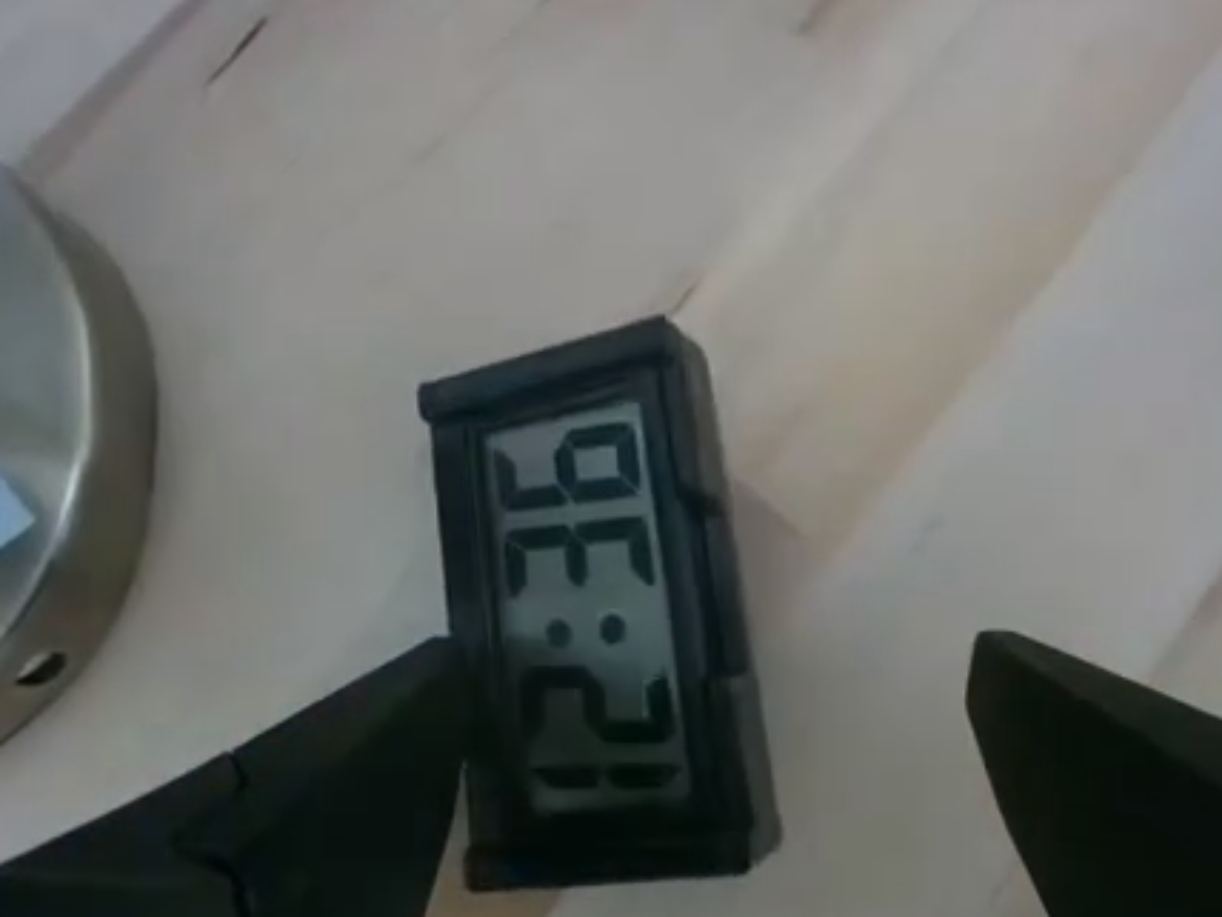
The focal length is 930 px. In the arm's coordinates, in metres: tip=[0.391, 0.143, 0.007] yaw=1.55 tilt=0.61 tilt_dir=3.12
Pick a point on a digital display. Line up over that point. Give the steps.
Digital display: at (598, 609)
Going straight down, the gripper lands at: (733, 675)
Gap right in the picture ≈ -0.016 m
Gap up in the picture ≈ 0.009 m
Picture right, in the arm's axes = (cos(yaw), sin(yaw)) = (cos(1.55), sin(1.55)) = (0.021, 1.000)
Picture up, in the arm's axes = (-sin(yaw), cos(yaw)) = (-1.000, 0.021)
Move = gap right × picture right + gap up × picture up = -0.016 × (0.021, 1.000) + 0.009 × (-1.000, 0.021) = (-0.009, -0.016) m
Target = tip + move = (0.391, 0.143) + (-0.009, -0.016) = (0.382, 0.127) m
Distance to move = √((-0.009)² + (-0.016)²) = 0.018 m
Already lined up (within 0.02 m)? 0.018 < 0.02, so yes
